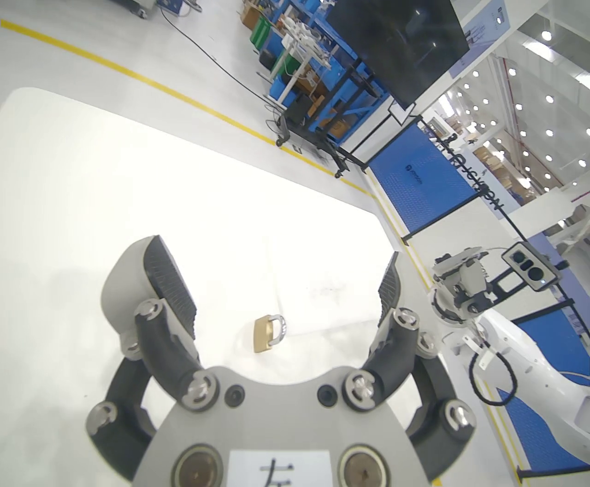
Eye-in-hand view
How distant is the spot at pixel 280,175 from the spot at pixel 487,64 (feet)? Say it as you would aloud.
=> twenty feet
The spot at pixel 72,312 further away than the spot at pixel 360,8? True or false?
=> false
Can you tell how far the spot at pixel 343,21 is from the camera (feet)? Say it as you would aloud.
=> five feet
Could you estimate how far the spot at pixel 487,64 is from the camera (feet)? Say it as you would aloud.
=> fifteen feet
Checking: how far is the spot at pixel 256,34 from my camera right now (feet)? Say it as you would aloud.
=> twelve feet
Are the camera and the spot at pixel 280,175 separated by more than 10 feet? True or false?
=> false
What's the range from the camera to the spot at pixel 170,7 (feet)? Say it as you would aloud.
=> eight feet
